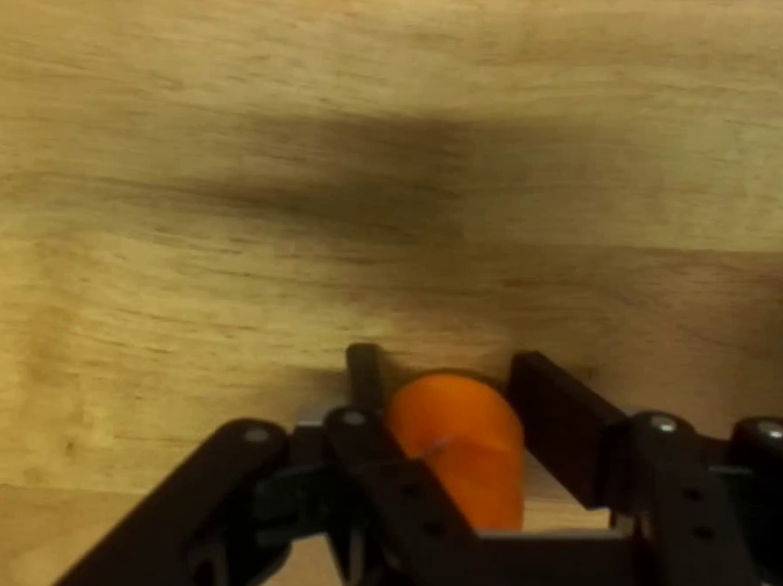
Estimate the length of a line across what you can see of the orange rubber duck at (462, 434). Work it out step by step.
True size ≈ 3.7 cm
Opposite edges: (413, 380), (523, 501)
Size in the image = sqrt((523 - 413)^2 + (501 - 380)^2) = 164 px
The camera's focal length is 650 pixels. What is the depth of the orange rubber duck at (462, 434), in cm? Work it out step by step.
Depth = focal length * true size / size in the image = 650 * 3.7 / 164 = 14.7 cm
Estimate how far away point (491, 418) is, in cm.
15.2
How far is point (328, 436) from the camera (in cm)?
12.0
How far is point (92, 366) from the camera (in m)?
0.178
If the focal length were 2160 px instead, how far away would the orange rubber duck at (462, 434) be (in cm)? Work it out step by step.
Depth = focal length * true size / size in the image = 2160 * 3.7 / 164 = 48.7 cm
